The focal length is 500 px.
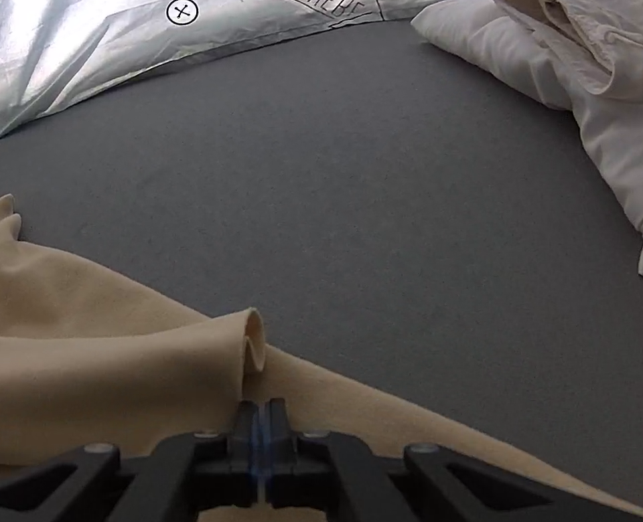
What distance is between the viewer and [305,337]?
18.9 cm

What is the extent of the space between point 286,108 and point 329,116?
0.113 feet

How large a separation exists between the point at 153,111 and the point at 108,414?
0.280 metres

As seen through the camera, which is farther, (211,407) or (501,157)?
(501,157)

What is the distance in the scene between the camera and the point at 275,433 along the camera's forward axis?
0.340ft

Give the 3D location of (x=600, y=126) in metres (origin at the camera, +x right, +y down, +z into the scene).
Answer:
(0.135, -0.065, 0.207)

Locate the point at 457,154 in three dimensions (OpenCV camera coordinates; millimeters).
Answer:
(74, -57, 258)

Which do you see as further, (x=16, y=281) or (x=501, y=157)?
(x=501, y=157)

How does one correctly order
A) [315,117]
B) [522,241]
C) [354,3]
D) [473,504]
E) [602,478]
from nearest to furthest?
[473,504] < [602,478] < [522,241] < [315,117] < [354,3]

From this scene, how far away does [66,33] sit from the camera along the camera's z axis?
39.1 centimetres

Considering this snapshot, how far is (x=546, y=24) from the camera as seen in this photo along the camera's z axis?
0.242 m

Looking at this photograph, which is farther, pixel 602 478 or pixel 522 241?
pixel 522 241

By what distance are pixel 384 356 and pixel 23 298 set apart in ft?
0.565

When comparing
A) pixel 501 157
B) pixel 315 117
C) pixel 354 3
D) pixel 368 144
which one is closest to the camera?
pixel 501 157

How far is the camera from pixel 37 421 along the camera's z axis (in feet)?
0.477

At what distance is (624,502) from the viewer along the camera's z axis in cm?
11.9

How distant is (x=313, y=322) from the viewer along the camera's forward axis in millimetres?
194

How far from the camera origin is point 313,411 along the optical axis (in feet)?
0.519

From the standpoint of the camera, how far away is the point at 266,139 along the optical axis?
29.9 centimetres

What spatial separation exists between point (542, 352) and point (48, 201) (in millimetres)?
302

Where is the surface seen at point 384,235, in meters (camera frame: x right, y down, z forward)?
(0.028, -0.012, 0.223)

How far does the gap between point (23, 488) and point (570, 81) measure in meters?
0.264

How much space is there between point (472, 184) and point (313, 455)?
180 mm
